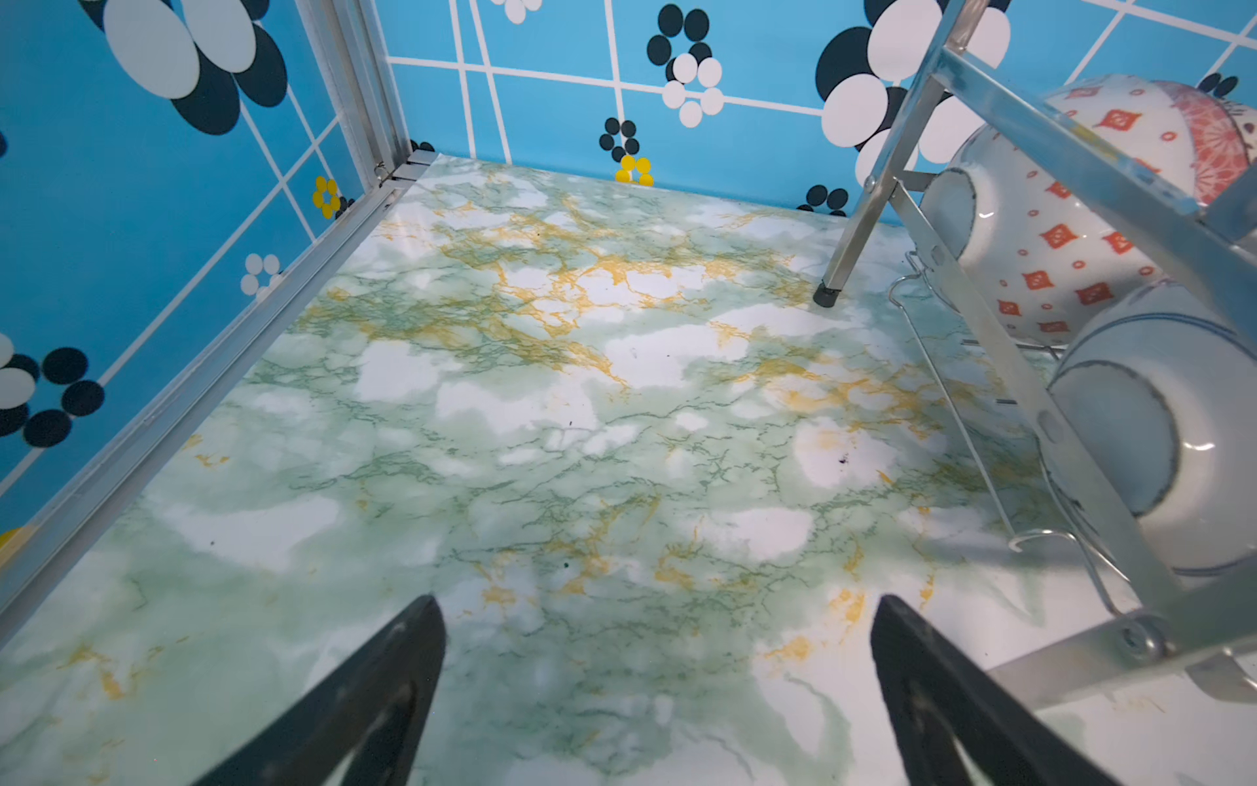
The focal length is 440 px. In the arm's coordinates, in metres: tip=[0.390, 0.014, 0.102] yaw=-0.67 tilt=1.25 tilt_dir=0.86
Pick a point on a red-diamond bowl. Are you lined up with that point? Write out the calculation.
Red-diamond bowl: pixel (1041, 224)
Spot straight below the gripper: (619, 705)
Offset right in the image ≈ 0.165 m
Offset up in the image ≈ 0.142 m
Image right, in the arm's axes = (cos(yaw), sin(yaw)) = (cos(-0.67), sin(-0.67)) = (0.784, -0.621)
Image up, in the arm's axes = (-sin(yaw), cos(yaw)) = (0.621, 0.784)
Move = offset right * image right + offset up * image up = 0.165 * (0.784, -0.621) + 0.142 * (0.621, 0.784) = (0.218, 0.009) m
New position = tip + move = (0.390, 0.014) + (0.218, 0.009) = (0.608, 0.023) m
Length of the move = sqrt(0.218^2 + 0.009^2) = 0.218 m
Lined up (within 0.02 m)? 0.218 >= 0.02, so no
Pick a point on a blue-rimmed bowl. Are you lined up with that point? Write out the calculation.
Blue-rimmed bowl: pixel (1143, 436)
Spot straight below the gripper: (619, 705)
Offset right in the image ≈ 0.146 m
Offset up in the image ≈ 0.046 m
Image right, in the arm's axes = (cos(yaw), sin(yaw)) = (cos(-0.67), sin(-0.67)) = (0.784, -0.621)
Image up, in the arm's axes = (-sin(yaw), cos(yaw)) = (0.621, 0.784)
Move = offset right * image right + offset up * image up = 0.146 * (0.784, -0.621) + 0.046 * (0.621, 0.784) = (0.143, -0.055) m
New position = tip + move = (0.390, 0.014) + (0.143, -0.055) = (0.533, -0.041) m
Length of the move = sqrt(0.143^2 + (-0.055)^2) = 0.153 m
Lined up (within 0.02 m)? 0.153 >= 0.02, so no
